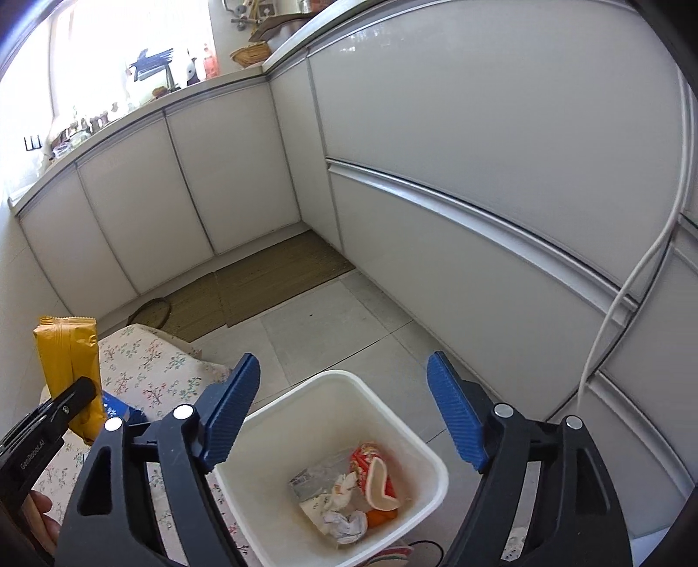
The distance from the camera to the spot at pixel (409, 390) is 57.4 cm.
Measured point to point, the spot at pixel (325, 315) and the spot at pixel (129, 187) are 85.9 cm apart.
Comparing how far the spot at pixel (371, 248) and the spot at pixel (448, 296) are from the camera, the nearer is the spot at pixel (448, 296).
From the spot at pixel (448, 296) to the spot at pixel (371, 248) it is 26.8 cm.
